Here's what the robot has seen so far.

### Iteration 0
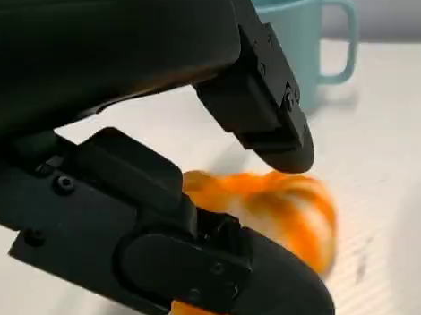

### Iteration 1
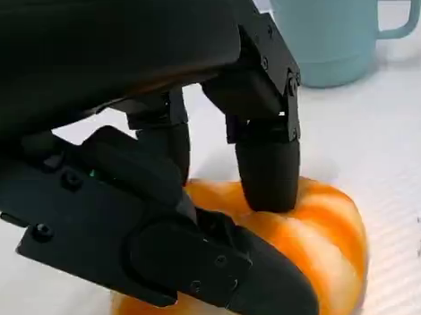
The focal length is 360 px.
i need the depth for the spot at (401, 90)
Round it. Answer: 24 cm
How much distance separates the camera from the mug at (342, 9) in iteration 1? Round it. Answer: 22 cm
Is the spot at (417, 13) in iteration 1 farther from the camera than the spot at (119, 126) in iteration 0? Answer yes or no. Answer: No
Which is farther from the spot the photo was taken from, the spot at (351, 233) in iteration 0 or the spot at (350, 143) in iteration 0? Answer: The spot at (350, 143) in iteration 0
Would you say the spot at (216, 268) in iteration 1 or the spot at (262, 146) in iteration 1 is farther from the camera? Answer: The spot at (262, 146) in iteration 1
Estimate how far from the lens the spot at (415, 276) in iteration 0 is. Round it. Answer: 17 cm
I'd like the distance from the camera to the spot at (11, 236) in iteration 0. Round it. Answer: 25 cm
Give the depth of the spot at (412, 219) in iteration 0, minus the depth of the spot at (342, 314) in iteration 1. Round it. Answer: 7 cm
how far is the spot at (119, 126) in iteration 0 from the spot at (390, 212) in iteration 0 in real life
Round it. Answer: 25 cm
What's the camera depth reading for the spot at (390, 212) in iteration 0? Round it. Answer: 20 cm
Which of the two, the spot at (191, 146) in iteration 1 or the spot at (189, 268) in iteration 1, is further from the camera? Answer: The spot at (191, 146) in iteration 1
